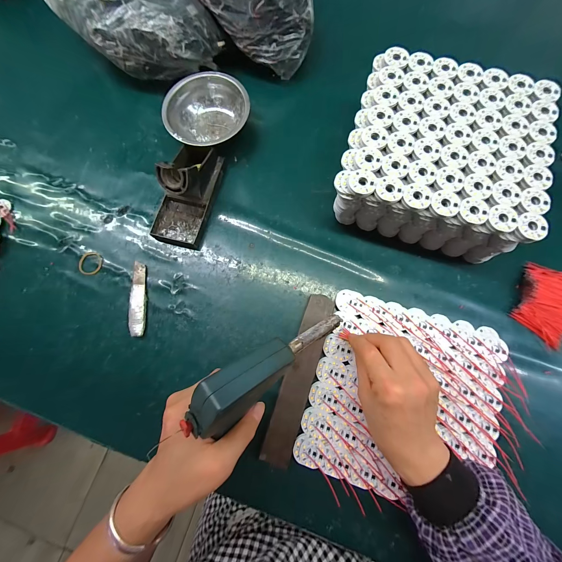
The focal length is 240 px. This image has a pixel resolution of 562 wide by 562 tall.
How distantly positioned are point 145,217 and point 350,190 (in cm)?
29.8

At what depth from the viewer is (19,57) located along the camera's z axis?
0.522 meters

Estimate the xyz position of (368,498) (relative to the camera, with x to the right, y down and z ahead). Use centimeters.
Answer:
(9.8, 24.2, 26.6)

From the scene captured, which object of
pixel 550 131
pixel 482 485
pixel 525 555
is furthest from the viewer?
pixel 550 131

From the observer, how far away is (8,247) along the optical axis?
1.121ft

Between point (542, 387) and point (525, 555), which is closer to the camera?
point (525, 555)

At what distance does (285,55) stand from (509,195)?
0.374 m

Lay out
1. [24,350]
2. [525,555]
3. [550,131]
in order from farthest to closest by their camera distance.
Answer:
[24,350] → [550,131] → [525,555]

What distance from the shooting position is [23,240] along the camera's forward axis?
1.131 feet

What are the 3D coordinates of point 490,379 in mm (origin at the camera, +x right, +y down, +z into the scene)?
(258, 121, 294)

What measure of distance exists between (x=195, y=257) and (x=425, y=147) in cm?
32.2

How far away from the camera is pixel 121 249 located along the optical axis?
35.1 centimetres

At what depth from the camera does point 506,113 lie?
0.935 feet

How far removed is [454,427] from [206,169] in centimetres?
46.7

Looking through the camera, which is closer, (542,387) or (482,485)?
(482,485)

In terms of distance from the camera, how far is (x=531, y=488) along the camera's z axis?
271 millimetres

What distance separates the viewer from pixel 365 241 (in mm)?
346

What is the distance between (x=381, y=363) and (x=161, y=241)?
1.067 feet

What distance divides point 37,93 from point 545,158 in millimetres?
800

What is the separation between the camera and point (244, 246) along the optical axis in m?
0.348

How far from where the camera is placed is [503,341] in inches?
11.97

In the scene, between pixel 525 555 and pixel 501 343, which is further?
pixel 501 343

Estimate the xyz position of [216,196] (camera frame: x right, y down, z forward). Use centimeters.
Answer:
(-9.7, -12.7, 35.7)
